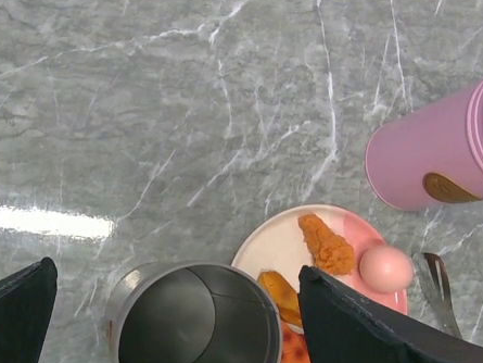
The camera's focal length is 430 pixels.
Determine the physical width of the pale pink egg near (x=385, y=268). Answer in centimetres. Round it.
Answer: approx. 5 centimetres
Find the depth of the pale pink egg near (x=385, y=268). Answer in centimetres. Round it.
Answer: approx. 42 centimetres
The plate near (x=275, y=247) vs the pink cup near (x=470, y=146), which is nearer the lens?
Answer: the pink cup
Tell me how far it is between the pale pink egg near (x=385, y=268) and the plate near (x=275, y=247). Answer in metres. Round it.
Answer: approx. 0.11 metres
